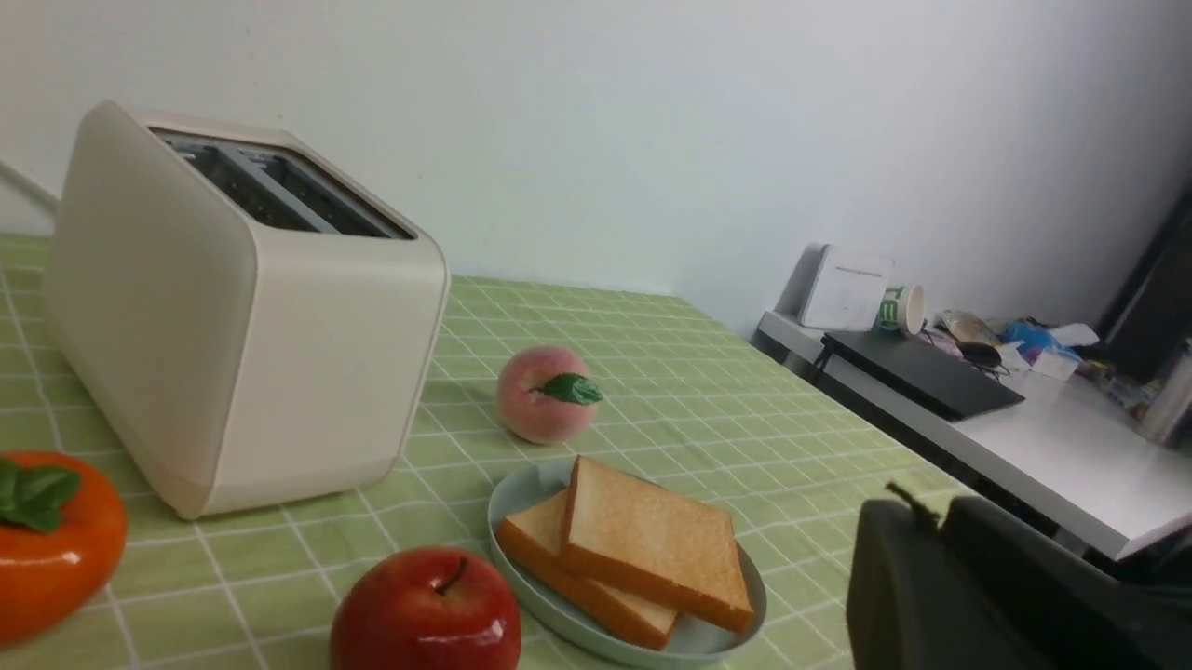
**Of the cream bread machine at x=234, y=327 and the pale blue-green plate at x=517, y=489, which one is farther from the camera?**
the pale blue-green plate

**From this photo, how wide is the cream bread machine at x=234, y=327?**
~9.3 inches

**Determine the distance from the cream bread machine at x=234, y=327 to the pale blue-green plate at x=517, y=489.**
~9.1 inches

